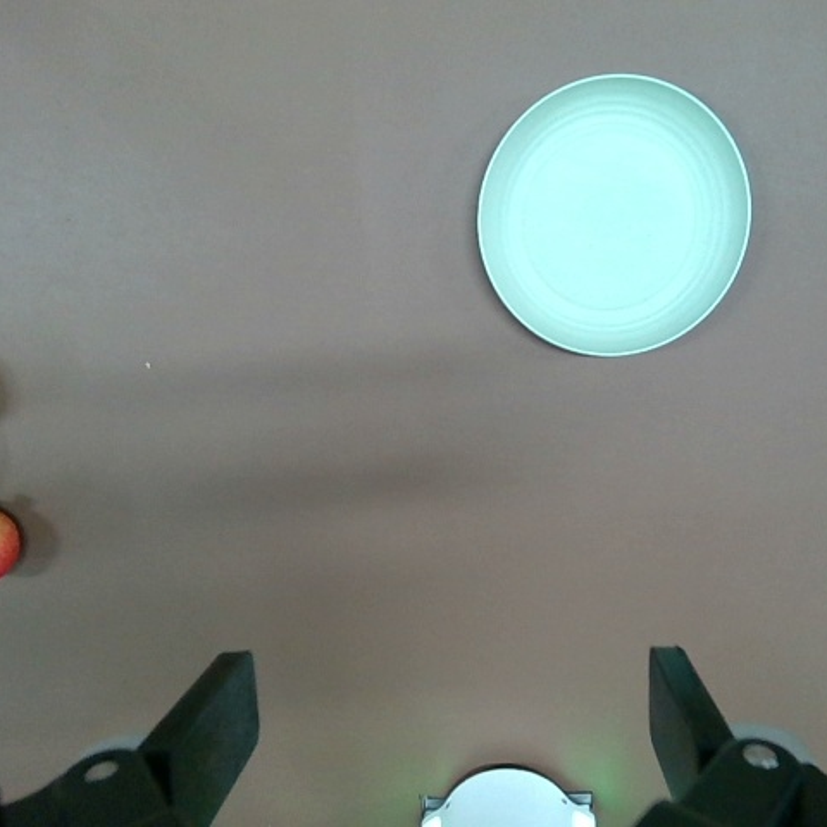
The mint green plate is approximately 8.9 inches in width.
